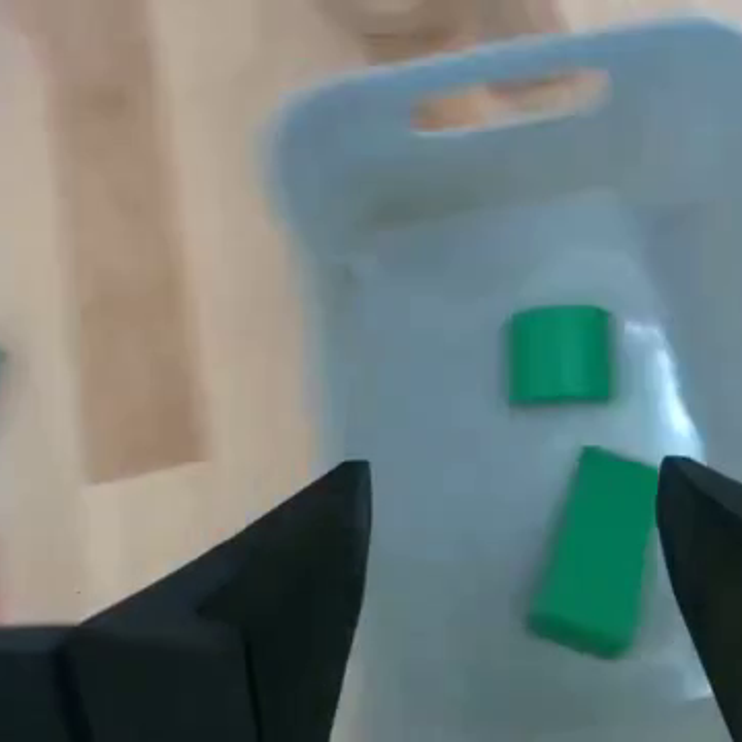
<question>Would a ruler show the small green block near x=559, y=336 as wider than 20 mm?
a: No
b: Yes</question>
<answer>b</answer>
